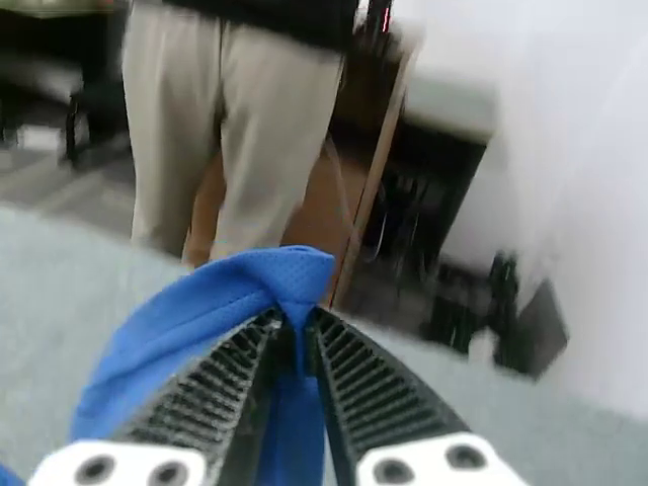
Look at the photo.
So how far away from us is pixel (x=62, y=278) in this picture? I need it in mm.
Estimated at 555 millimeters.

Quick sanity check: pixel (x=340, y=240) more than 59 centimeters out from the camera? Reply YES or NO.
YES.

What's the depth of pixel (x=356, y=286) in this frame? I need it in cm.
155.7 centimeters.

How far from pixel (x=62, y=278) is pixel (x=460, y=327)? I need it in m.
The distance is about 1.117 meters.

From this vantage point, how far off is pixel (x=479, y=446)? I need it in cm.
That's 7.7 centimeters.

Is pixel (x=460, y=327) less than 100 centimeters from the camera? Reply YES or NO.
NO.

